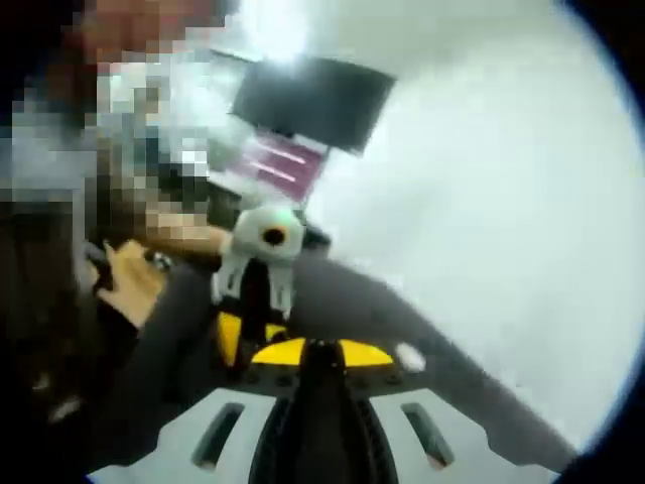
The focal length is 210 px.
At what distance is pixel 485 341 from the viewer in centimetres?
42.3

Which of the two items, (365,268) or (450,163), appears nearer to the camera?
(450,163)

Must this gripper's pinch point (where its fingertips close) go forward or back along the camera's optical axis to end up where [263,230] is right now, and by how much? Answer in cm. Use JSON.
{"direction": "forward", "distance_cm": 9.2}

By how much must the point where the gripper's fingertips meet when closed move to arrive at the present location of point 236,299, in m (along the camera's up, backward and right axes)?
(0.000, -0.065, -0.096)

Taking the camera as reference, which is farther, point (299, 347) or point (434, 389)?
point (434, 389)

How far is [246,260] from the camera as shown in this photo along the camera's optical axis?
23.3cm

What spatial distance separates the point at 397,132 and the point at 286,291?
131.8 centimetres

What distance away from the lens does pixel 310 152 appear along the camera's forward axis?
776 mm

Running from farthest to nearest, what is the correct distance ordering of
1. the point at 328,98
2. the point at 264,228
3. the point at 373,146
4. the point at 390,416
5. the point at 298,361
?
1. the point at 373,146
2. the point at 328,98
3. the point at 264,228
4. the point at 298,361
5. the point at 390,416

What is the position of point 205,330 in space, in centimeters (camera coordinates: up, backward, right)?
(-8.7, -17.8, -11.8)

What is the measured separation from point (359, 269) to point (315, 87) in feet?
2.902

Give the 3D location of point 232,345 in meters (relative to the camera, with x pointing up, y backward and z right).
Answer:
(-0.089, -0.159, -0.079)

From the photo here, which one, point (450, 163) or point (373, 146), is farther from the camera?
point (373, 146)

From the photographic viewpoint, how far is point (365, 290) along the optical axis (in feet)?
2.076

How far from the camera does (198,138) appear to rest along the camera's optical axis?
196.4 centimetres

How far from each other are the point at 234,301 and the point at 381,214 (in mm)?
1000

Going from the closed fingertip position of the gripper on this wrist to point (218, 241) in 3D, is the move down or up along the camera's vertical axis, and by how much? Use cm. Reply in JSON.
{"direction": "up", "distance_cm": 5.9}

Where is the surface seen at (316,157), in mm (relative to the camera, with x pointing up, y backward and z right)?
(329, -771, -22)

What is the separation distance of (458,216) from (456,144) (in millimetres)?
360

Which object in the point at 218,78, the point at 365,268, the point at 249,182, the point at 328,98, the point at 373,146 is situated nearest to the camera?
the point at 328,98

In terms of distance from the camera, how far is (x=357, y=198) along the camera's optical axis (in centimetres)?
136.5

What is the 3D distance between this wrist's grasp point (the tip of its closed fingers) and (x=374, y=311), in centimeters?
39.4

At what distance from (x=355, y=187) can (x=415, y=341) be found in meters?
1.201

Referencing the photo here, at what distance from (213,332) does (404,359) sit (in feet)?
0.909

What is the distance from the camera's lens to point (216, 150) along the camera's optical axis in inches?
82.23

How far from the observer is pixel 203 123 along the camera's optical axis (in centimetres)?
194.2

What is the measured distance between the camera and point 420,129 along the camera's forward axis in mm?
977
